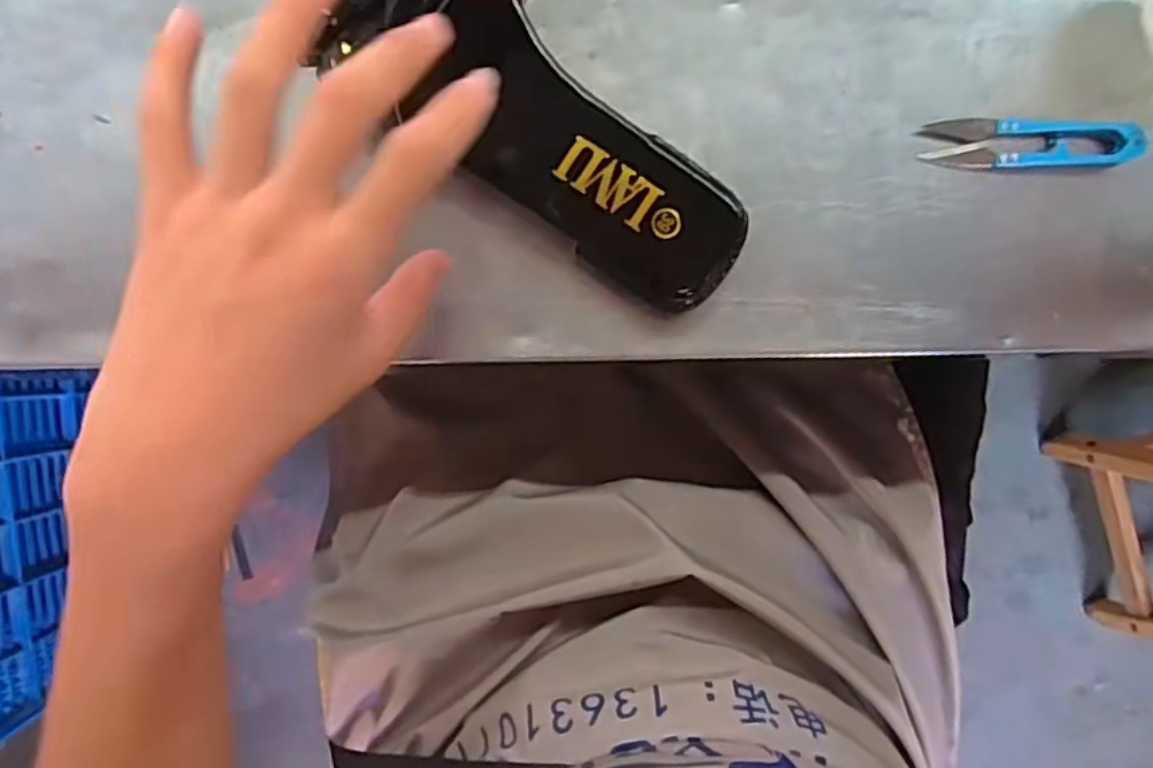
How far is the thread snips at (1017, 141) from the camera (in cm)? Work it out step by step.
Edges: (915, 135), (1147, 137)
Actual size ≈ 10.9 cm
Size in the image = √((1147 − 915)² + (137 − 135)²) = 232 px
Focal length ≈ 780 px
Distance from the camera = focal length × actual size / size in the image = 780 × 10.9 / 232 = 36.6 cm
